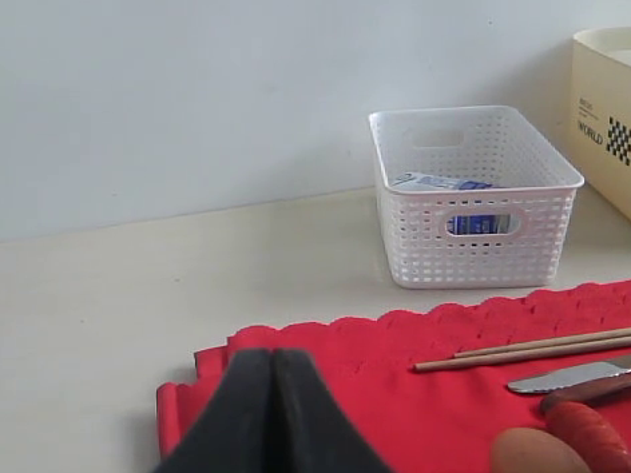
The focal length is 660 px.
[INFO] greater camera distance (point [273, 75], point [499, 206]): Point [273, 75].
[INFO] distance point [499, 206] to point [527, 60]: 32.6 centimeters.
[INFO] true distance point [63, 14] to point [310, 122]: 27.3 centimeters.
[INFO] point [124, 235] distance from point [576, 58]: 54.5 centimeters.
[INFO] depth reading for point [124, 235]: 67.7 centimeters.
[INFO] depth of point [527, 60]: 77.1 centimeters.
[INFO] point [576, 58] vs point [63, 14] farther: Point [576, 58].
